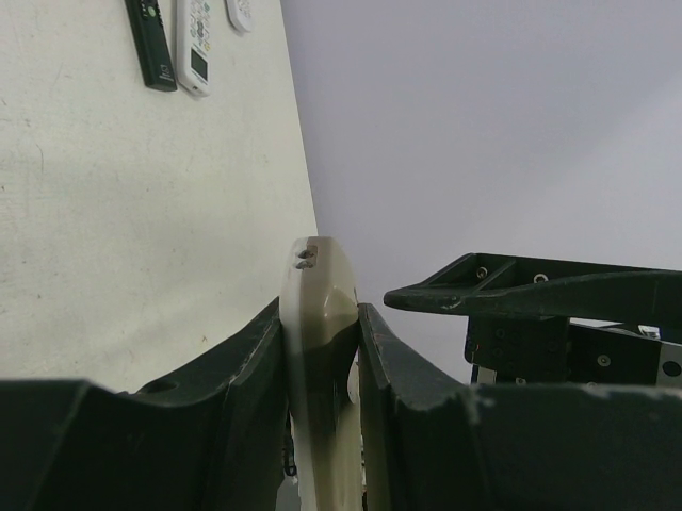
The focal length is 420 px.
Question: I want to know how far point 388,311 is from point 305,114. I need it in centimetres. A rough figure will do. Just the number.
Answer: 43

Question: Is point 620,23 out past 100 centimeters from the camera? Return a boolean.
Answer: false

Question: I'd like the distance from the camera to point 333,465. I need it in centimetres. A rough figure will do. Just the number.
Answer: 14

